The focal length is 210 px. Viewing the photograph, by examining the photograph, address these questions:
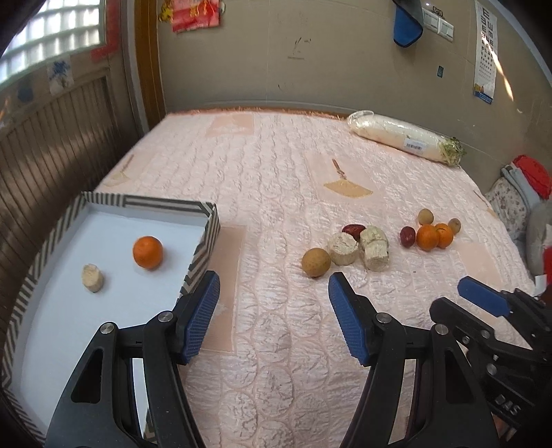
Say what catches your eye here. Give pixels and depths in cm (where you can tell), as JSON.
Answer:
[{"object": "wooden panelled wall", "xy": [45, 152]}, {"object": "pale chunk", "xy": [92, 278]}, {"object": "striped-rim white tray", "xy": [204, 241], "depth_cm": 18.1}]

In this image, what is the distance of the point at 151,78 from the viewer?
493 millimetres

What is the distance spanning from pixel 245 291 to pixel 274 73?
26.32 inches

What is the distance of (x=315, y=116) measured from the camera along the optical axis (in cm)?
51.3

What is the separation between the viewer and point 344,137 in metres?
0.43

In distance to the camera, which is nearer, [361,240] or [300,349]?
[300,349]

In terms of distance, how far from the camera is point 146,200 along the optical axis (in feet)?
0.72

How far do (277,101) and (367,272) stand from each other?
64.1cm

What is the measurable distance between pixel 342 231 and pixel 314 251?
5.5 cm

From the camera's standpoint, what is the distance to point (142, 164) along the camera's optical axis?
0.33m

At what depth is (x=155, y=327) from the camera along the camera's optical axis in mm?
65

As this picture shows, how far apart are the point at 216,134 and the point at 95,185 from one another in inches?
13.99

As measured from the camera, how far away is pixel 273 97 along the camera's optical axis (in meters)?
0.62

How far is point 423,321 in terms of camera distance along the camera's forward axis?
0.521 feet

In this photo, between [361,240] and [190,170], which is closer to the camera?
[361,240]

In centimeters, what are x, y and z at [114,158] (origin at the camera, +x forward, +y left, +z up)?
(46.5, 45.7, 19.4)

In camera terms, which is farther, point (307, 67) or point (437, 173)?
point (307, 67)

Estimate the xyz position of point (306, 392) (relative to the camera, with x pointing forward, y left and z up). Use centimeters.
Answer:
(12.3, -2.5, -12.7)
